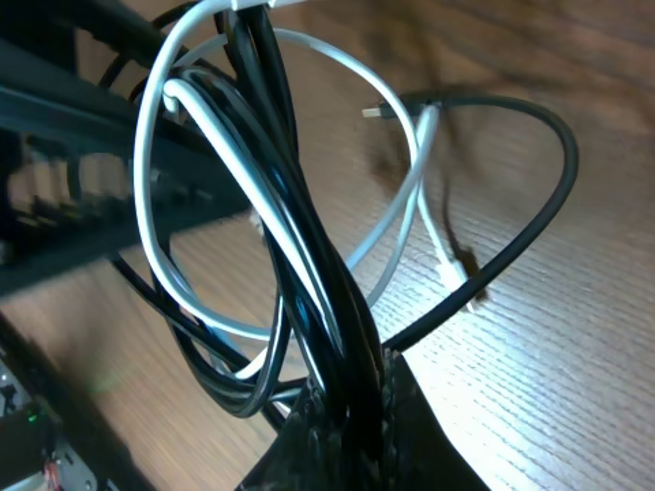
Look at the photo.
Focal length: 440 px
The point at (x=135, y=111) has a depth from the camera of 10.3 cm.
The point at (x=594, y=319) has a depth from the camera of 18.6 cm.
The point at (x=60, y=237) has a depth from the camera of 11.2 cm.
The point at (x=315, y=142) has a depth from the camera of 25.9 cm.
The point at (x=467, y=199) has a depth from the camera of 21.2 cm.
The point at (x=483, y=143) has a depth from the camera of 20.5 cm.
